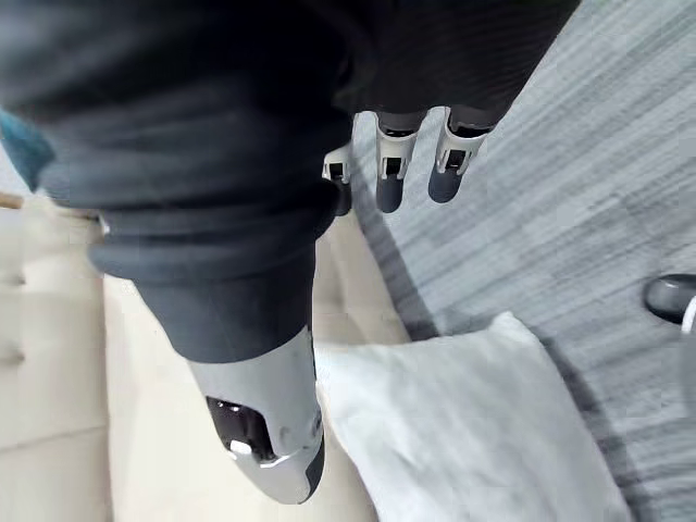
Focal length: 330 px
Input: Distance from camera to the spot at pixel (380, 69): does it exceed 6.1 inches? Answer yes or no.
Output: No
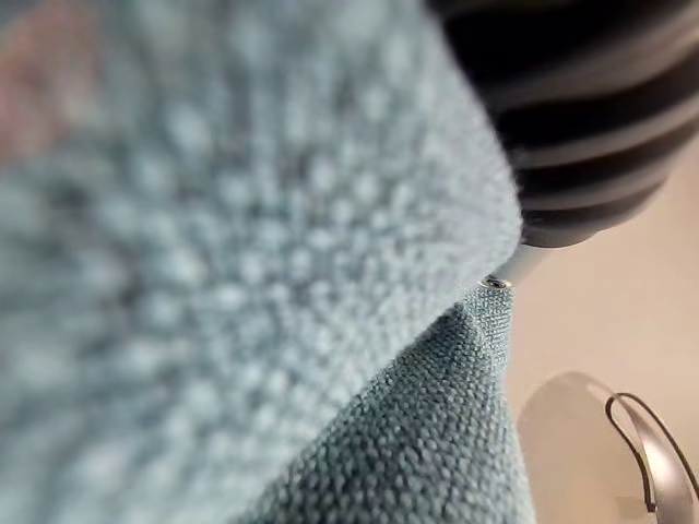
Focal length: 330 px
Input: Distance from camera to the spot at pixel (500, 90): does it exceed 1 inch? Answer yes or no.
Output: Yes
